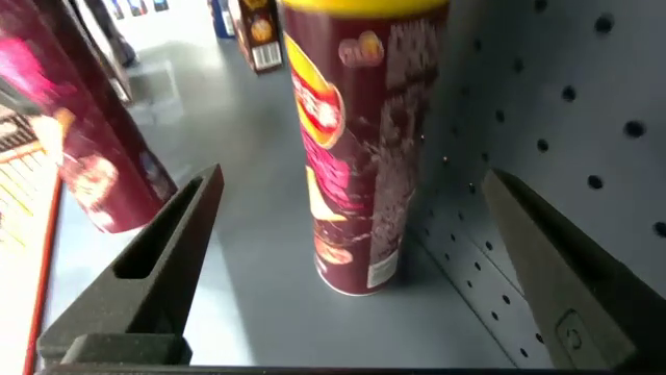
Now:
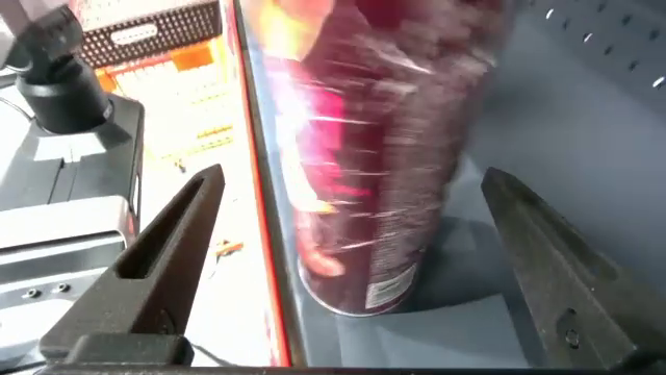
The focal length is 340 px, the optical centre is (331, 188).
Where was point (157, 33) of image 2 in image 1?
[16, 132]
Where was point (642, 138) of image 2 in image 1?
hidden
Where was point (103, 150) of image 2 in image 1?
out of view
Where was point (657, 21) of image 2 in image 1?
hidden
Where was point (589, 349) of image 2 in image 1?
on the gripper
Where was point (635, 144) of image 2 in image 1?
hidden
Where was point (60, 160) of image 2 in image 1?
out of view
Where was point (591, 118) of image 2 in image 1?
hidden
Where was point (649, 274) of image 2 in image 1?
[351, 359]
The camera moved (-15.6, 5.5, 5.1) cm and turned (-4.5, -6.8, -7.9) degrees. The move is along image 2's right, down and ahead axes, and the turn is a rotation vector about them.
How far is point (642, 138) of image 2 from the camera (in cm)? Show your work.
Match in image 1: hidden, so can't triangulate
Depth ≈ 26.0 cm
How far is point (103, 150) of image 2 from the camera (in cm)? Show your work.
Match in image 1: out of view, so can't triangulate
Depth ≈ 44.2 cm
